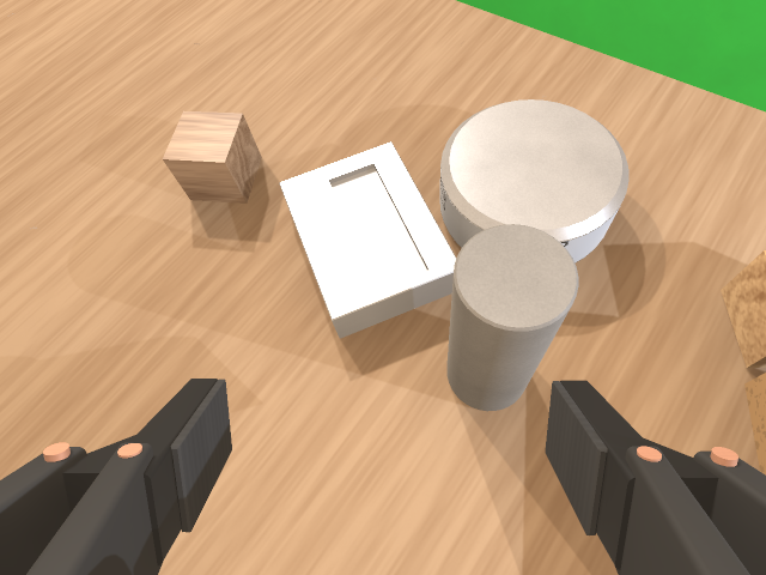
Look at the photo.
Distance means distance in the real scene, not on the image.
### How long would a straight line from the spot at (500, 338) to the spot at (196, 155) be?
around 19 centimeters

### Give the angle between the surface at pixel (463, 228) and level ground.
around 90°

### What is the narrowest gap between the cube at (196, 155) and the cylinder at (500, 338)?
around 14 centimeters

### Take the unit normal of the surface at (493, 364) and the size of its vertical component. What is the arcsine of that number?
around 0°

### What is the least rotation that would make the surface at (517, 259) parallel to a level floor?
around 0°

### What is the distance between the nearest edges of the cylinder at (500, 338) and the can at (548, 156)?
around 3 centimeters

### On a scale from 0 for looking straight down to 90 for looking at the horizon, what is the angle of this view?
around 28°

